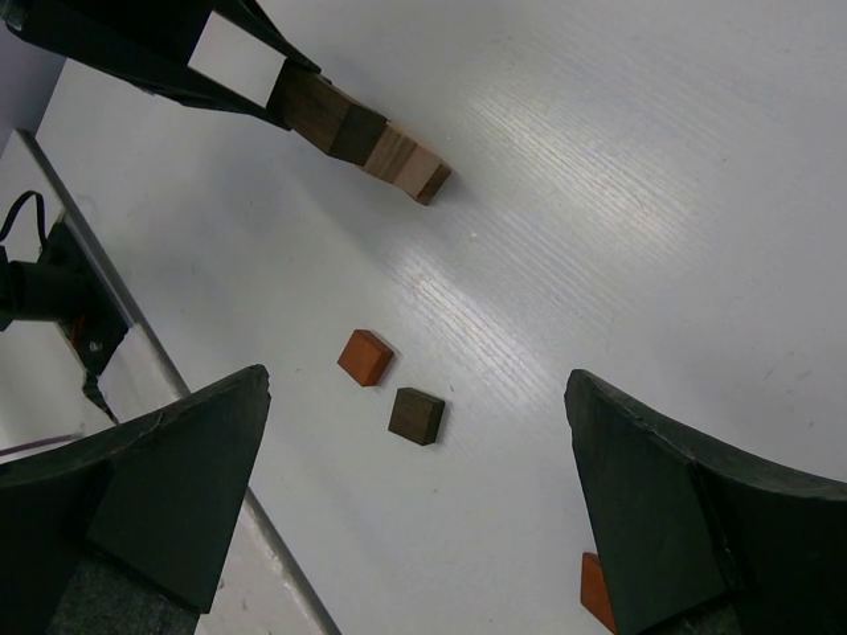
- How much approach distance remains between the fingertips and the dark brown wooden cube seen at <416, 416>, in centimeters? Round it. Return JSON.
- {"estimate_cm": 8}
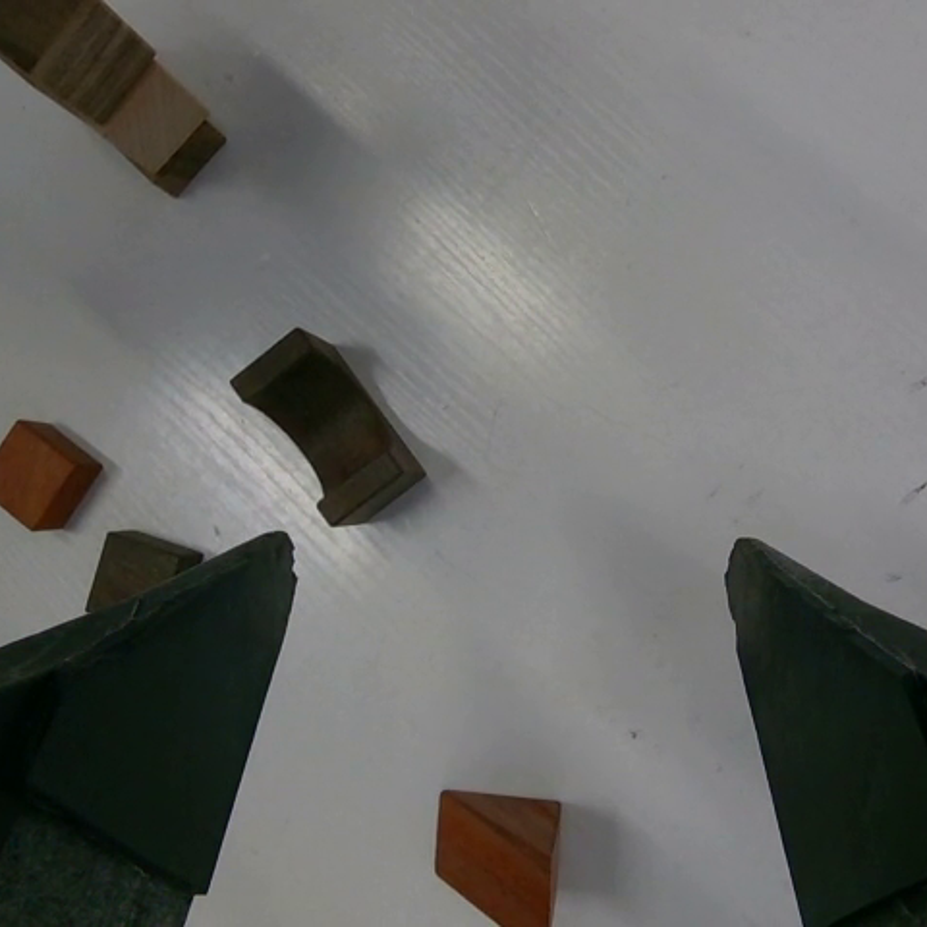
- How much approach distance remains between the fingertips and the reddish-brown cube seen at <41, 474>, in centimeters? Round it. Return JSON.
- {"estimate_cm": 8}
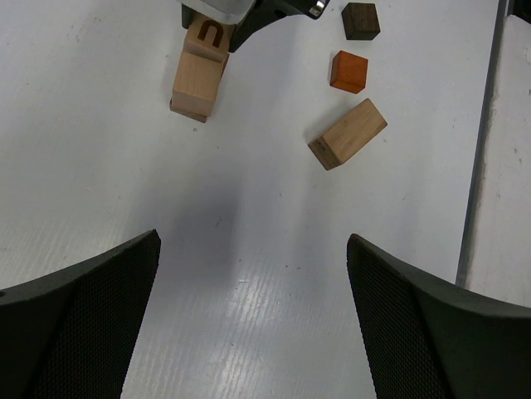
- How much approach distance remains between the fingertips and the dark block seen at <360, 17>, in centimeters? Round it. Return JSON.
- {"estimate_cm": 25}
